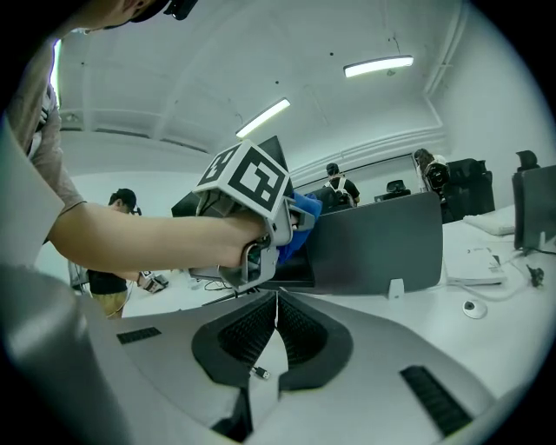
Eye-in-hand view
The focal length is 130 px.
d_depth(the point at (297, 114), the point at (251, 176)) (m) = 2.29
the point at (234, 111) distance from viewpoint (m) = 2.09
nearer item, the point at (214, 118) vs the point at (170, 254) = point at (170, 254)
the point at (170, 254) → the point at (234, 111) length (m) = 3.13
